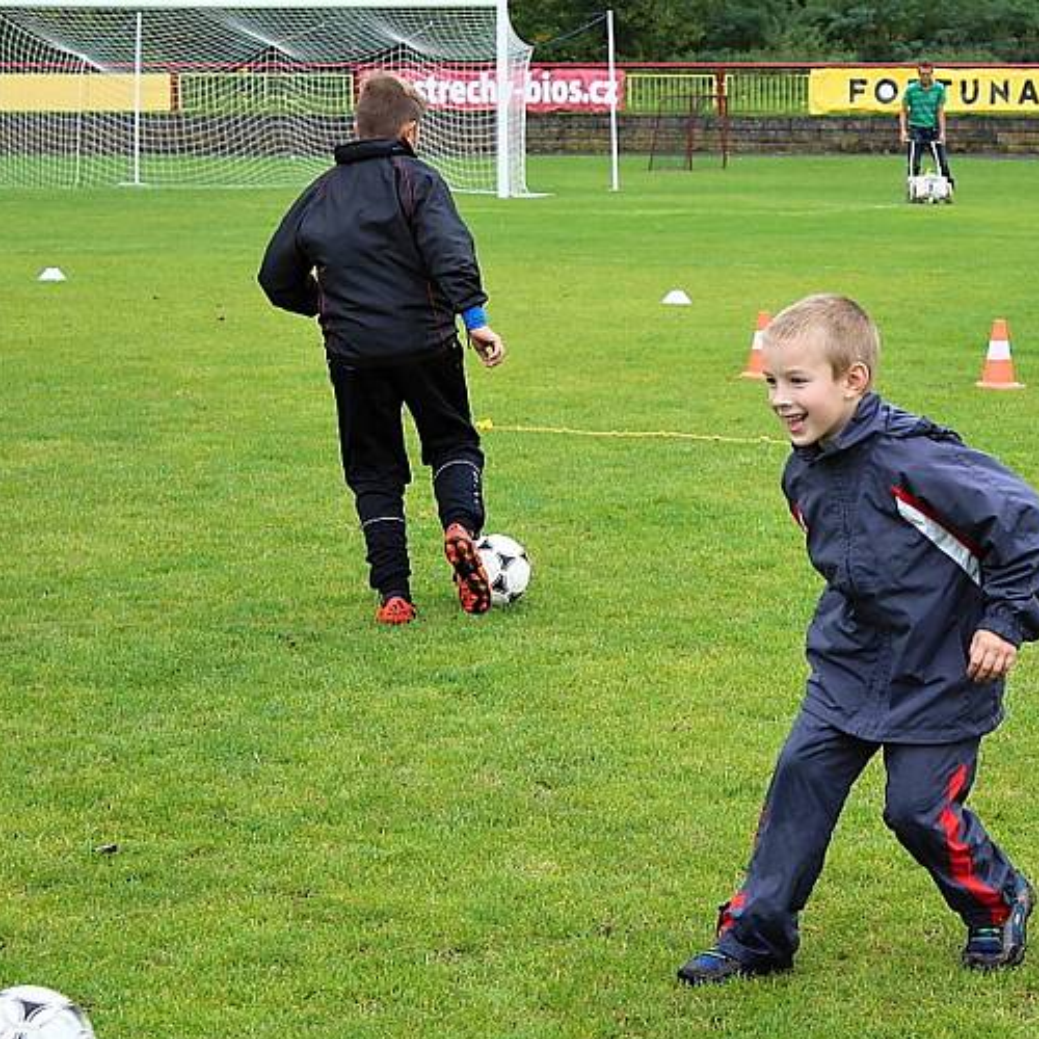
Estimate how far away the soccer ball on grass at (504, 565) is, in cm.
835.9
